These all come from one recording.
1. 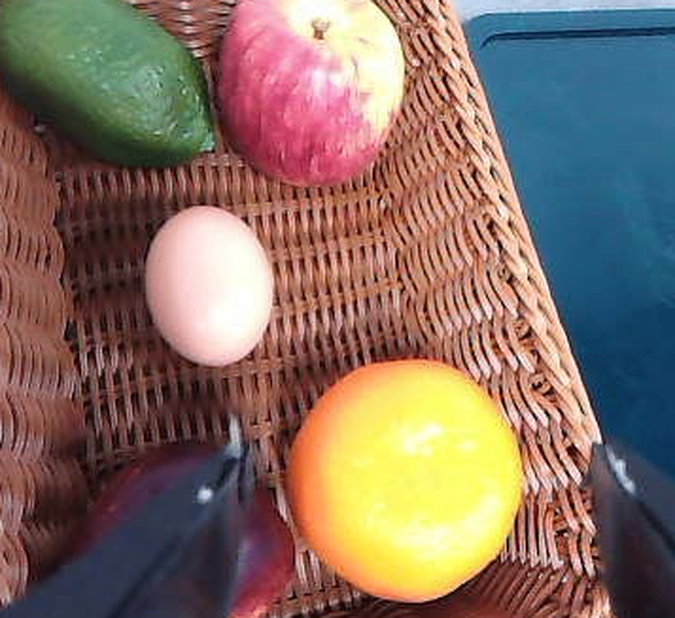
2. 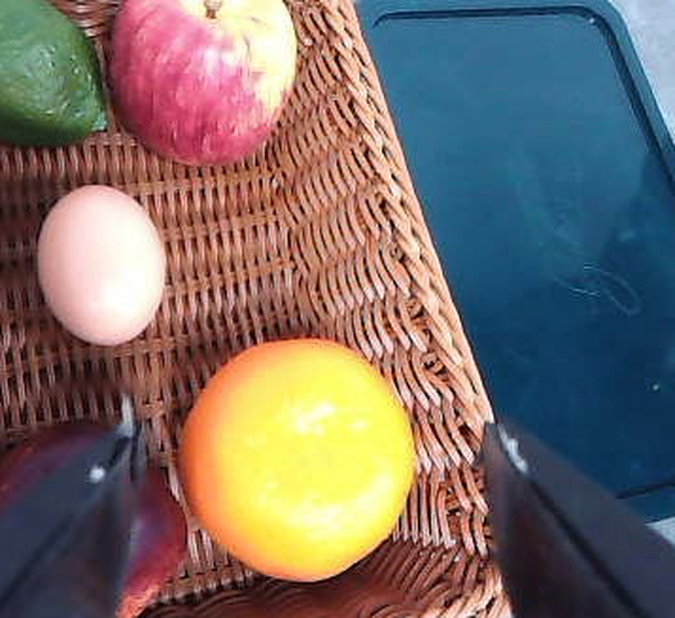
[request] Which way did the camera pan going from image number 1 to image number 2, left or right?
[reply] Right
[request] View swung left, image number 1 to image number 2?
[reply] No
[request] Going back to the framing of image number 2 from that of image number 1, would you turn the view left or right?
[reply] Right
